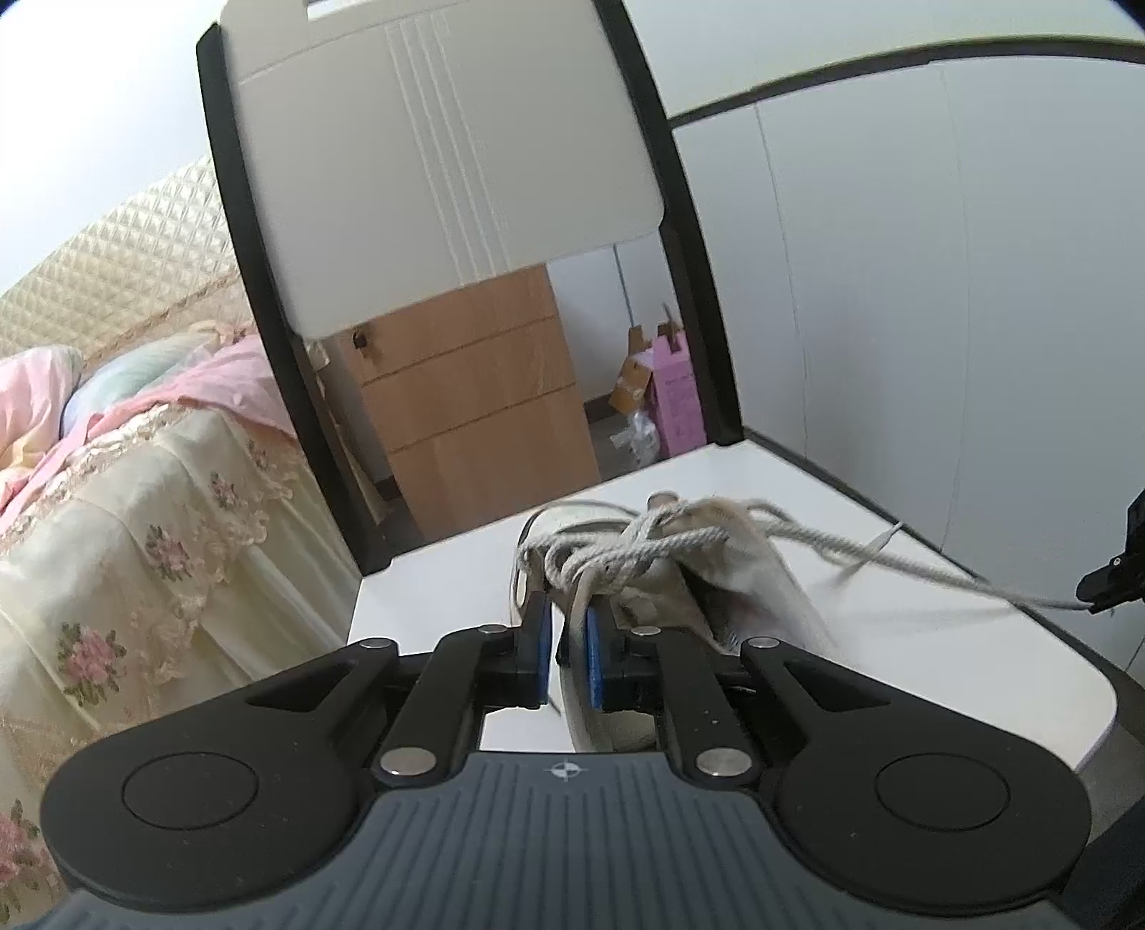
The vertical direction in the picture that takes the pink box at (673, 398) to the white shoelace is down.
If the robot picked up the light wood drawer box at (499, 373), it would carry it to the pink box at (673, 398) by moving it to the right in the frame.
Pushing the pink box at (673, 398) to the white shoelace moves it, in depth from the camera, closer
Vertical direction in the photo, the white shoelace to the light wood drawer box at (499, 373): up.
